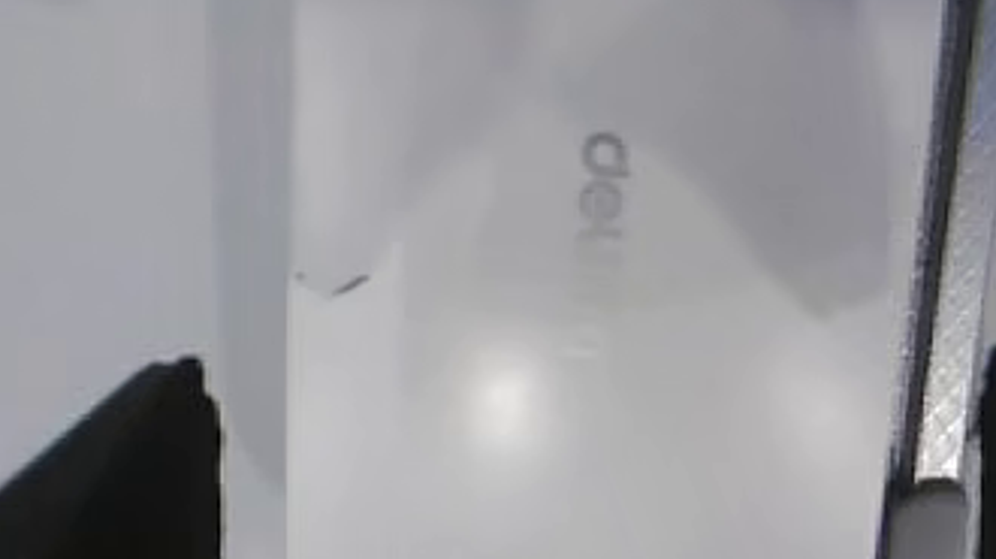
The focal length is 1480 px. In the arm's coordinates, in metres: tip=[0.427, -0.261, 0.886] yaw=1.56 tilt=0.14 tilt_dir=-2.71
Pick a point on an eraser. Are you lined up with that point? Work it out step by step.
Eraser: pixel (614, 164)
Spot straight below the gripper: (602, 311)
Offset right in the picture ≈ 0.002 m
Offset up in the picture ≈ 0.015 m
Picture right, in the arm's axes = (cos(yaw), sin(yaw)) = (cos(1.56), sin(1.56)) = (0.011, 1.000)
Picture up, in the arm's axes = (-sin(yaw), cos(yaw)) = (-1.000, 0.011)
Move = offset right × picture right + offset up × picture up = 0.002 × (0.011, 1.000) + 0.015 × (-1.000, 0.011) = (-0.015, 0.002) m
Goal = tip + move = (0.427, -0.261) + (-0.015, 0.002) = (0.412, -0.259) m
Distance to move = √((-0.015)² + 0.002²) = 0.015 m
Lined up (within 0.02 m)? 0.015 < 0.02, so yes
